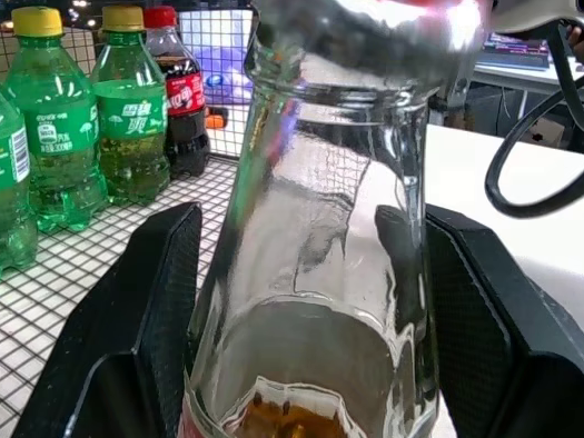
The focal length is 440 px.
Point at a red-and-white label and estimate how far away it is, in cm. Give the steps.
Location: (186, 95)
Edges: (182, 77), (187, 112)
Size in the image = √((187 - 182)² + (112 - 77)²) = 35 px
True size ≈ 3.2 cm
Depth = focal length × true size / size in the image = 440 × 3.2 / 35 = 40.2 cm
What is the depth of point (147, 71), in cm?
34.7
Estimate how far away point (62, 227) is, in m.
0.34
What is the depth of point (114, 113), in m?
0.34
